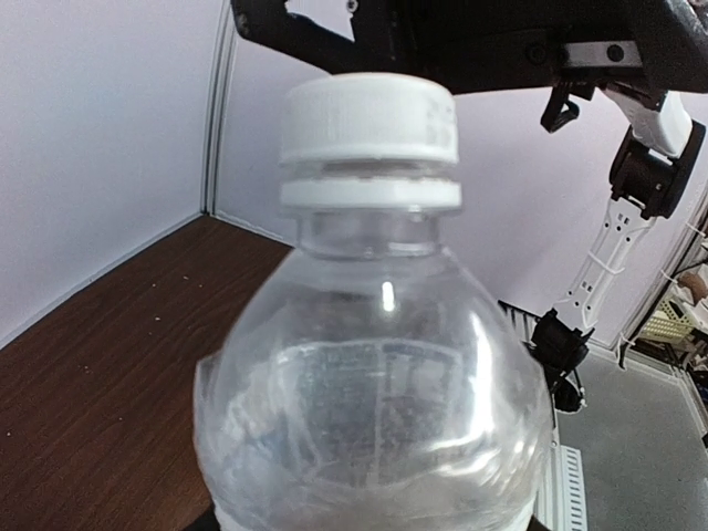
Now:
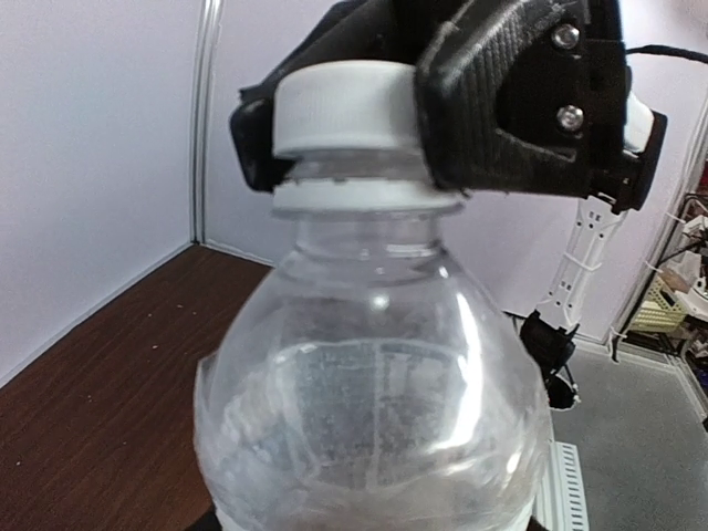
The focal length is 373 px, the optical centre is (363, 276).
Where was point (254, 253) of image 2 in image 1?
[265, 228]
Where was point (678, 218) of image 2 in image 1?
[698, 230]
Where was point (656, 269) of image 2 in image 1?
[672, 279]
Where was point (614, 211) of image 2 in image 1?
[643, 216]
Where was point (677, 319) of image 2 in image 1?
[684, 331]
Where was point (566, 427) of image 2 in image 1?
[571, 431]
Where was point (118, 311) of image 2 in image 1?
[122, 279]
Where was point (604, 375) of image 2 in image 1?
[611, 381]
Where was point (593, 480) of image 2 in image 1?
[594, 487]
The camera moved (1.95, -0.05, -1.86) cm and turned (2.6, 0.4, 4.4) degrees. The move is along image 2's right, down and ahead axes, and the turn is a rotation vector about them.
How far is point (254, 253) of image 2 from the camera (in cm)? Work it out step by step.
Match in image 1: (265, 228)
Lens distortion: small
Corrected for the turn = (265, 228) rotated by (-2.6, -0.4, -4.4) degrees = (260, 253)
Parallax in x = 260 − 254 = 6 px, too small to triangulate
Depth by eye ≈ 86.0 cm
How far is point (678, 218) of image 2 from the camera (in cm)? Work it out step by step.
Match in image 1: (698, 230)
Lens distortion: too large to triangulate
Depth by eye ≈ 55.2 cm
